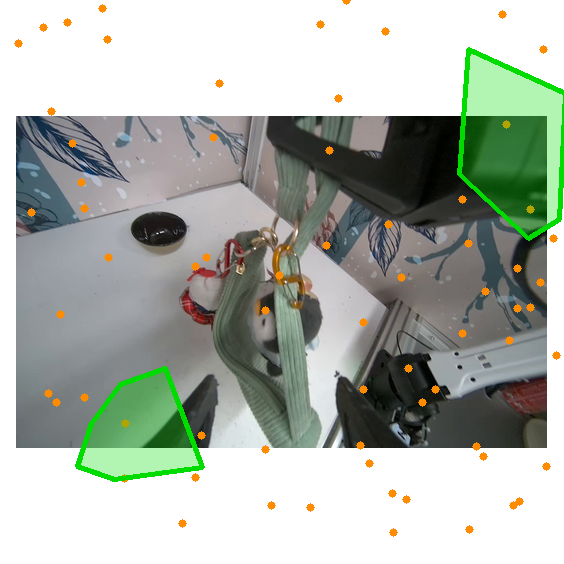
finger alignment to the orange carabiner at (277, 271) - left by 0.00 metres and up by 0.04 metres
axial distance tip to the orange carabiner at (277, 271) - 0.04 metres
